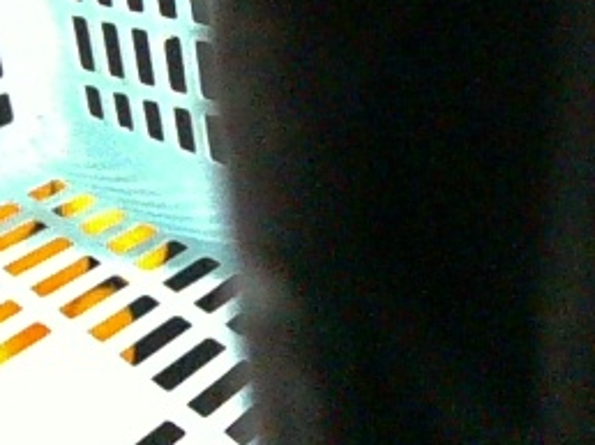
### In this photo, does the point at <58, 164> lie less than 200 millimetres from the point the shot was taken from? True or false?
False.

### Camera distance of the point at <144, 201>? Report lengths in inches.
Roughly 13.3 inches.

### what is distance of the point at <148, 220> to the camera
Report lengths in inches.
Roughly 12.9 inches.

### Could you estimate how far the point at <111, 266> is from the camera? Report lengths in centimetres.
Roughly 31.6 centimetres.

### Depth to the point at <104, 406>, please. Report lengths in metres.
Roughly 0.261 metres.

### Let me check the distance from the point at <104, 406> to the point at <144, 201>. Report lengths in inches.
Roughly 3.7 inches.

